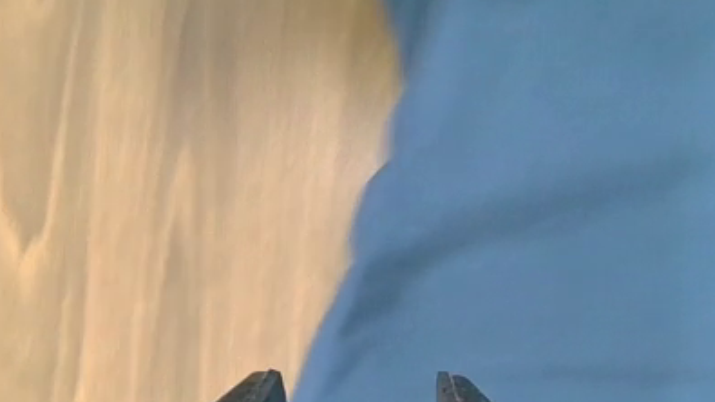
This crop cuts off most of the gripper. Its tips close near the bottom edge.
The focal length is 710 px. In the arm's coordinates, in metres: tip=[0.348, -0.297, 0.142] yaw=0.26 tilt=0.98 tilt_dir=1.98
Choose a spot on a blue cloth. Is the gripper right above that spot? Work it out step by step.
Blue cloth: at (659, 212)
Spot straight below the gripper: (442, 374)
Offset right in the picture ≈ 0.081 m
Offset up in the picture ≈ 0.058 m
Picture right, in the arm's axes = (cos(yaw), sin(yaw)) = (cos(0.26), sin(0.26)) = (0.966, 0.257)
Picture up, in the arm's axes = (-sin(yaw), cos(yaw)) = (-0.257, 0.966)
Move = offset right · picture right + offset up · picture up = 0.081 · (0.966, 0.257) + 0.058 · (-0.257, 0.966) = (0.063, 0.077) m
New position = tip + move = (0.348, -0.297) + (0.063, 0.077) = (0.411, -0.220) m
Length of the move = √(0.063² + 0.077²) = 0.099 m
Lined up (within 0.02 m)? 0.099 ≥ 0.02, so no
